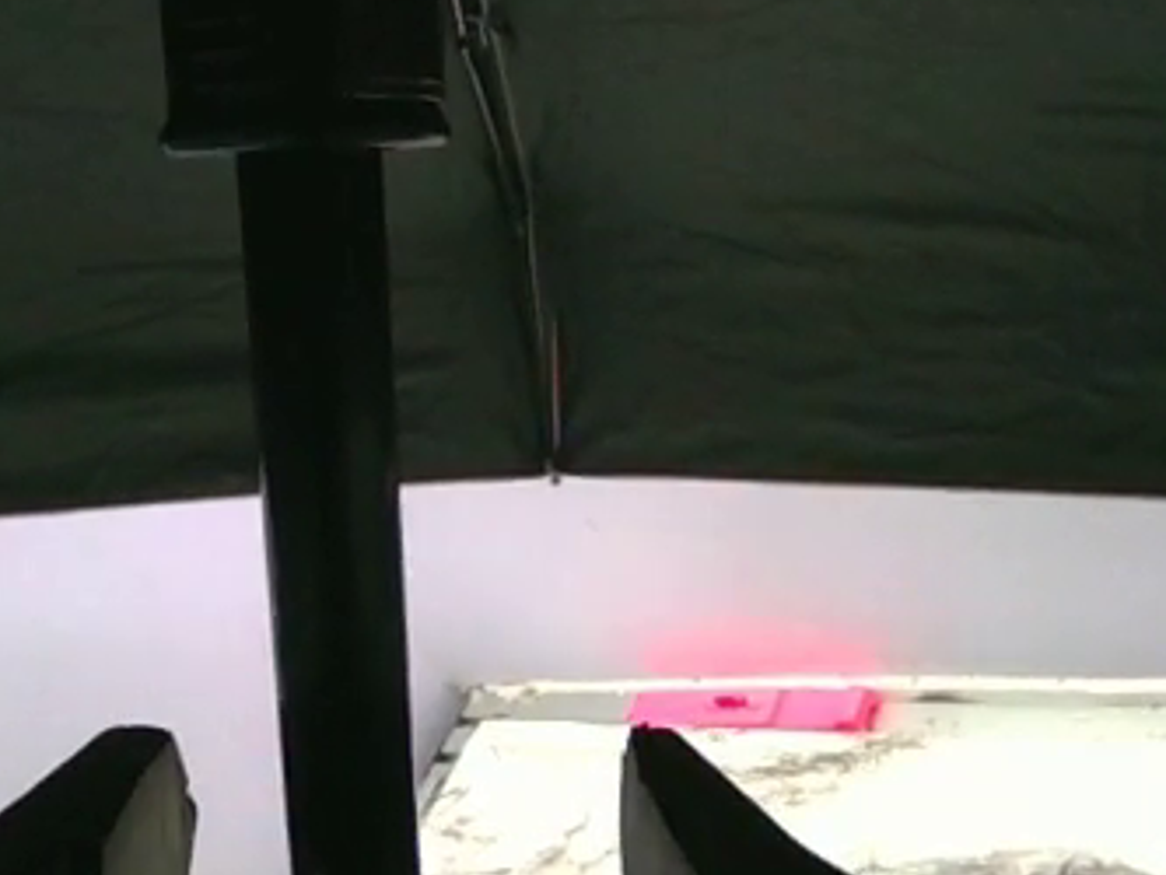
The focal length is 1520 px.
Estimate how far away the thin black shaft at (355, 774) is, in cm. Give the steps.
Real size ≈ 1.0 cm
Endpoints: (286, 778), (412, 772)
Size in the image = sqrt((412 - 286)^2 + (778 - 772)^2) = 126 px
Distance from the camera = focal length * real size / size in the image = 1520 * 1.0 / 126 = 12.1 cm
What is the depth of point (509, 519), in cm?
86.9
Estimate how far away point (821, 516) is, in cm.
73.8
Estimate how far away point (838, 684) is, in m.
0.82
